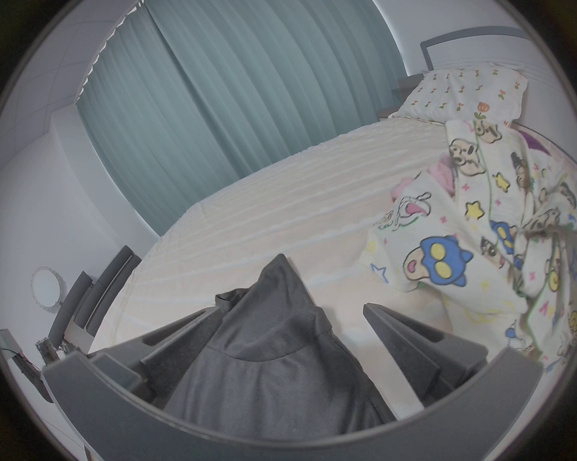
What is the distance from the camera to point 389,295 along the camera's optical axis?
0.137 m

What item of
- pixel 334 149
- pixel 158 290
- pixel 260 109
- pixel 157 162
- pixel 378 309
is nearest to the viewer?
pixel 378 309

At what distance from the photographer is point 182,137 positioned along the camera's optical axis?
1172 mm

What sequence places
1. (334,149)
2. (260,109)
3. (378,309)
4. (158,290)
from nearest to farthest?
1. (378,309)
2. (158,290)
3. (334,149)
4. (260,109)

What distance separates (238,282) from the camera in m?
0.252

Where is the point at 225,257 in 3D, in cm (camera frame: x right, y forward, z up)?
(-14.2, 33.3, -6.0)

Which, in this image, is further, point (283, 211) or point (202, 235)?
point (202, 235)

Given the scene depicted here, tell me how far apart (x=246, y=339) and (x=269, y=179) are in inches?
24.69

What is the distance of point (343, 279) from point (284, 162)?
0.758 m

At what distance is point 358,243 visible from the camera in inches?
8.10

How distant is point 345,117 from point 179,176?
1.725 metres

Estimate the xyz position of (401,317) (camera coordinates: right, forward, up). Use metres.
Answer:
(0.058, 0.062, -0.044)

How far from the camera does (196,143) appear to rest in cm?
120.7

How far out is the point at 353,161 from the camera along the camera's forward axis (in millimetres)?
431

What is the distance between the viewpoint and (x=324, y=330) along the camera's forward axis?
12.1cm

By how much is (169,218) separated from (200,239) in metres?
1.891

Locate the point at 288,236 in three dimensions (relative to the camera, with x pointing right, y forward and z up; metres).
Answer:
(0.000, 0.291, -0.011)

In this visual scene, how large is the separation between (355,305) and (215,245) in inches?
14.77

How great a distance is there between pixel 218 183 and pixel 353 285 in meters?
1.591

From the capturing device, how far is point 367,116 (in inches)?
39.72

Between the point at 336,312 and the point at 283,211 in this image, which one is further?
the point at 283,211

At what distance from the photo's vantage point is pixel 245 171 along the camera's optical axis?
1350 millimetres

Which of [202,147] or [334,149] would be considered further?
[202,147]
